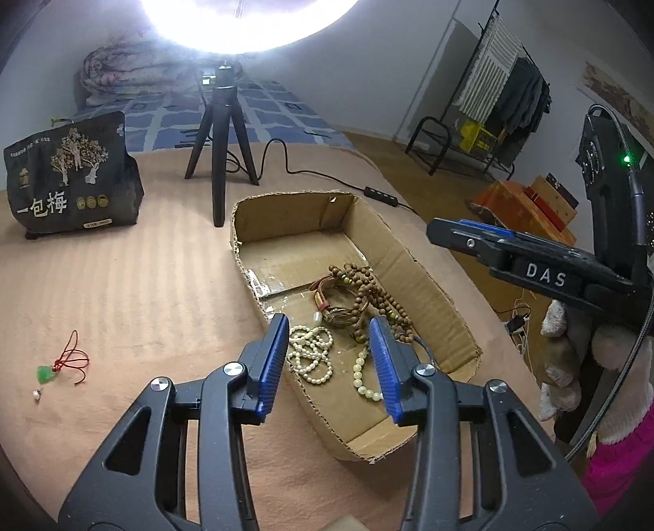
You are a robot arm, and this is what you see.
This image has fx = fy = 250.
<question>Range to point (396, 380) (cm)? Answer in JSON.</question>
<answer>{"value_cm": 7}</answer>
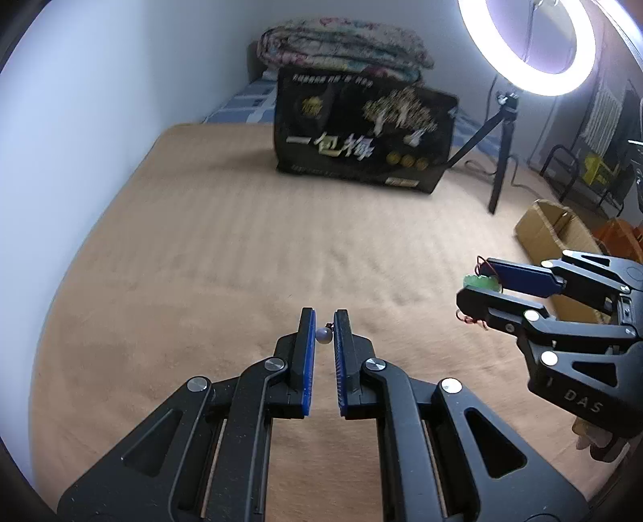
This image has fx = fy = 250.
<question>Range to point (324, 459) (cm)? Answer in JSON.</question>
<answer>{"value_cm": 12}</answer>
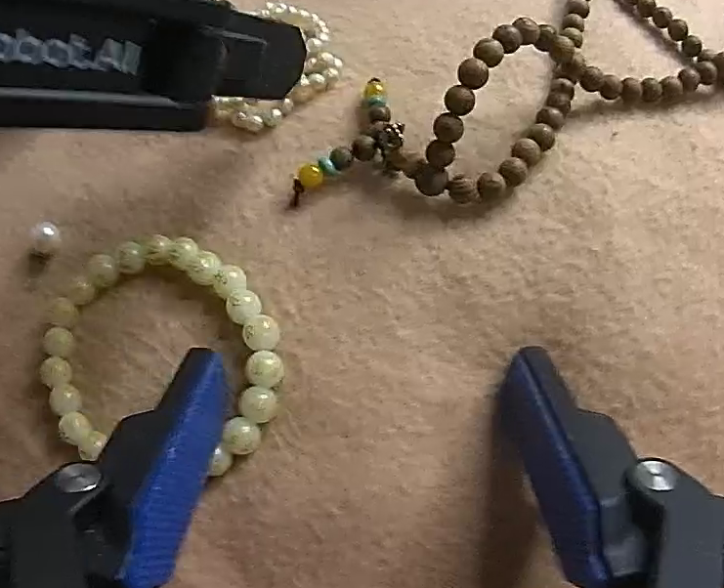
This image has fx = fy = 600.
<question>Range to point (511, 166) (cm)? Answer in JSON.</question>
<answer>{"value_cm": 13}</answer>
